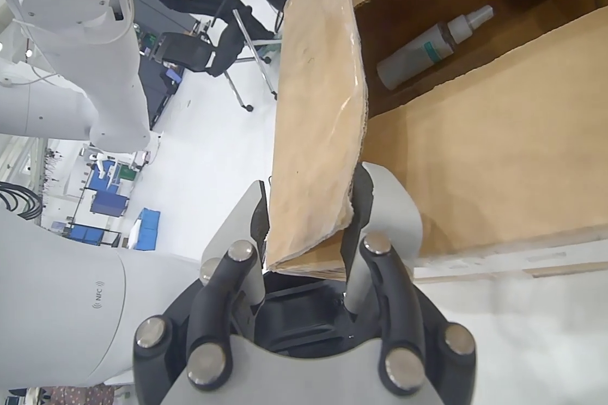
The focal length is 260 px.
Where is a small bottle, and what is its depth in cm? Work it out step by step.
Location: (438, 42)
Endpoints: (427, 30), (445, 57)
Apparent size = sqrt((445 - 427)^2 + (57 - 30)^2) = 32 px
Real size ≈ 3.5 cm
Distance from the camera = focal length * real size / apparent size = 260 * 3.5 / 32 = 28.4 cm
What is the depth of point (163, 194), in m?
3.239
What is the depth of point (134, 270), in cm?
42.9
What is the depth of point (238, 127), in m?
2.295
